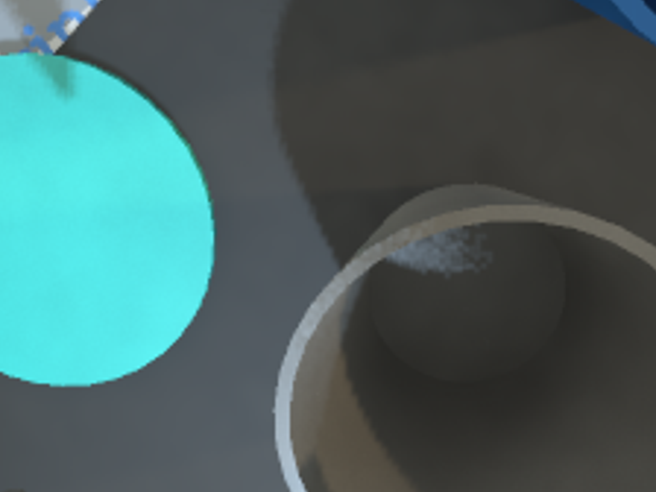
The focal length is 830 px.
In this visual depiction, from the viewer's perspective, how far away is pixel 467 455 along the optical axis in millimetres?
219

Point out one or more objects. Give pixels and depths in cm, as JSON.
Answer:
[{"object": "coaster", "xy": [48, 218], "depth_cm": 24.7}, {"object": "cup", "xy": [502, 399], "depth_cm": 23.9}]

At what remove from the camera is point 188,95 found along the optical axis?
23.9 centimetres

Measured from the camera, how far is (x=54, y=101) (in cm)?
23.8

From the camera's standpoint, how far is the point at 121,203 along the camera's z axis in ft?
0.801

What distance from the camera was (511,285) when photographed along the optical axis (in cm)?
24.2

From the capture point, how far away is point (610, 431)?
0.199 metres
